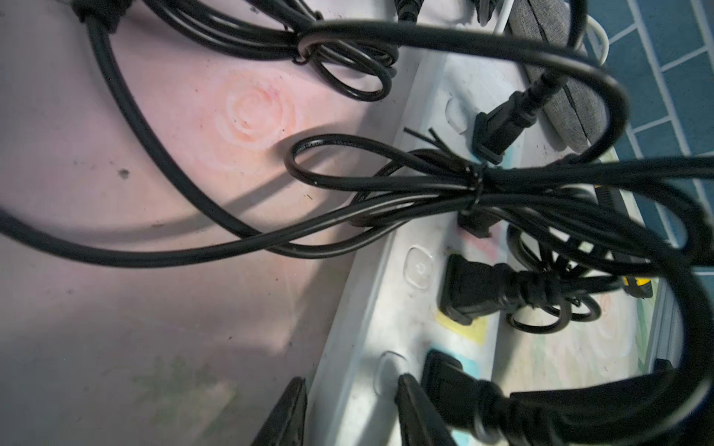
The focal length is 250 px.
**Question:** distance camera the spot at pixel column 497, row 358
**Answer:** roughly 0.163 m

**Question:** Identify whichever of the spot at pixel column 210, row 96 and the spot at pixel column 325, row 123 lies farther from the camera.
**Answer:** the spot at pixel column 325, row 123

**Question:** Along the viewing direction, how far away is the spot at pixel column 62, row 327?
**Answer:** roughly 0.073 m

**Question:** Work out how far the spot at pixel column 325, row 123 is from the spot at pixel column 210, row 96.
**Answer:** roughly 0.049 m

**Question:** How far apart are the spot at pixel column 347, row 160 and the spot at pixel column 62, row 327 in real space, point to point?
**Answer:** roughly 0.116 m

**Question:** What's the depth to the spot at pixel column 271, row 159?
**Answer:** roughly 0.108 m

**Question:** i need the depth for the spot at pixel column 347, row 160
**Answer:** roughly 0.126 m

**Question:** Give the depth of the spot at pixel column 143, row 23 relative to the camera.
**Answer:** roughly 0.091 m

